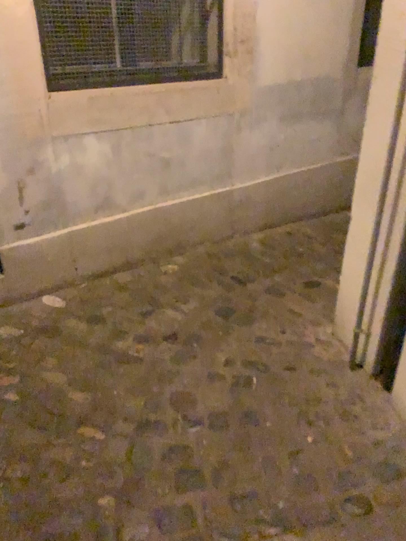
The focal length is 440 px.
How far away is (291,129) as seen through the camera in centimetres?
298

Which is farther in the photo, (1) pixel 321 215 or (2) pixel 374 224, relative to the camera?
(1) pixel 321 215

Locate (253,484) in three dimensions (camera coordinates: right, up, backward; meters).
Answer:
(0.16, -0.66, -1.34)

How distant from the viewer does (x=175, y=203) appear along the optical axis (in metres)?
2.57

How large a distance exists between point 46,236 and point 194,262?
0.86 metres

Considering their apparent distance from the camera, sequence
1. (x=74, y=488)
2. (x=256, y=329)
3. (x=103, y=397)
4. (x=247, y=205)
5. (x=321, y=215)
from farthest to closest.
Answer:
(x=321, y=215)
(x=247, y=205)
(x=256, y=329)
(x=103, y=397)
(x=74, y=488)

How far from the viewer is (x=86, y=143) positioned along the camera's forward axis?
2.10 meters

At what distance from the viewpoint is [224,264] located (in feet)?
8.55

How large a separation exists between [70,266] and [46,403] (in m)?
0.82

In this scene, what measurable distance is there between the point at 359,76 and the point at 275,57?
36.5 inches

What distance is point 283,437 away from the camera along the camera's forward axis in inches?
58.4

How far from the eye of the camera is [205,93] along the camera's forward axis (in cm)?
245

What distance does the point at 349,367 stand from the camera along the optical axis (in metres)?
1.75

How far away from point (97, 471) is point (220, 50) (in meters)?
2.26

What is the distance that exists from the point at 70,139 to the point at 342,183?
2341mm

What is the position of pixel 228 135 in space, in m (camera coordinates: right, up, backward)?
(0.16, 0.78, -2.66)

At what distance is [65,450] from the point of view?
1457mm

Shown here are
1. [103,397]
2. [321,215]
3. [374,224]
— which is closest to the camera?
[374,224]

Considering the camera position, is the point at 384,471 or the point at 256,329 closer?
the point at 384,471

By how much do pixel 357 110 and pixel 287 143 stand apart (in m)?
0.75

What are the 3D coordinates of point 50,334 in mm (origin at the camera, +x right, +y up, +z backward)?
(-673, -308, -1967)

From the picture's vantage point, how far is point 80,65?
204cm

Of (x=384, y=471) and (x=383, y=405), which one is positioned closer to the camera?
(x=384, y=471)
